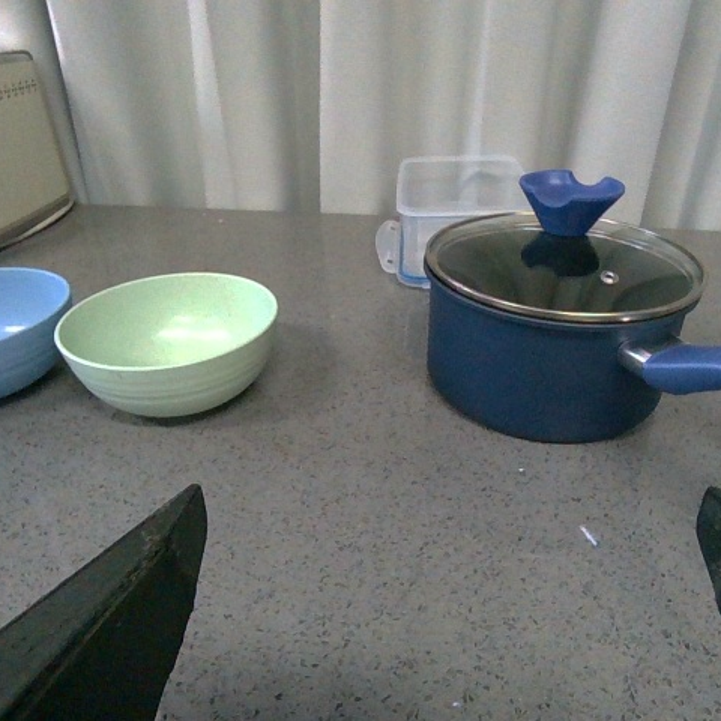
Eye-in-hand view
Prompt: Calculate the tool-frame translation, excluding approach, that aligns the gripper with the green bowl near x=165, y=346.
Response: It's 6.8 in left and 5.2 in down.

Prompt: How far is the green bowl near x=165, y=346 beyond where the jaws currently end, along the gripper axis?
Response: 12.0 in.

